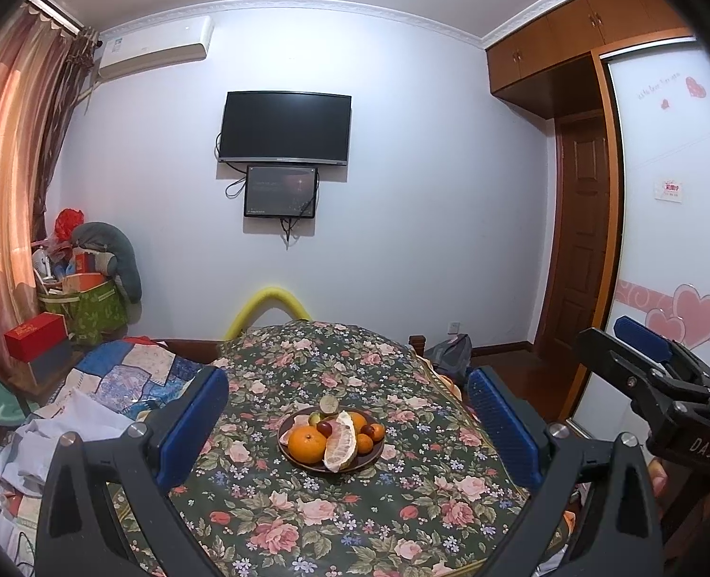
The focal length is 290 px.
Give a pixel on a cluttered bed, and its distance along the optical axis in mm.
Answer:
(112, 382), 701 mm

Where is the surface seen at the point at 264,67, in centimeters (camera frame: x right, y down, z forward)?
(-54.4, -134.8, 133.4)

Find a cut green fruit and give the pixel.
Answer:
(328, 405)

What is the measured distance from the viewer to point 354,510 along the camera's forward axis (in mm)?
328

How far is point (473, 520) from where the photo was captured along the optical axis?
0.305 meters

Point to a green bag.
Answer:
(89, 307)

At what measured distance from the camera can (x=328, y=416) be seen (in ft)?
1.574

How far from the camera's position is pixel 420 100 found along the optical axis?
158.6cm

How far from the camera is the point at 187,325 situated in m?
1.610

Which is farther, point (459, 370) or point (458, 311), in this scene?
point (458, 311)

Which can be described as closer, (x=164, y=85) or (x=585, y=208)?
(x=164, y=85)

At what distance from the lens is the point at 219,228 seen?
60.25 inches

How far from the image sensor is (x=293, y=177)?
1.479 meters

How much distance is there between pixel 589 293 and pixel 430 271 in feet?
4.087

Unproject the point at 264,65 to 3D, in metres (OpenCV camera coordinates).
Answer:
(-0.548, -1.366, 1.328)

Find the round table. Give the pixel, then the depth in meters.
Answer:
(396, 525), 0.303 meters

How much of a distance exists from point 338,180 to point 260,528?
1.644 meters

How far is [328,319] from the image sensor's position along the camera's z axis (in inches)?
71.27

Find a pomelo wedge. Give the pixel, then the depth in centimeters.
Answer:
[342,443], 41.7 centimeters

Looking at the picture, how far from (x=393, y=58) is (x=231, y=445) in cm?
213.2

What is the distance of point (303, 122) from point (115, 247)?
1307 millimetres

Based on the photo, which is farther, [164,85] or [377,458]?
[164,85]
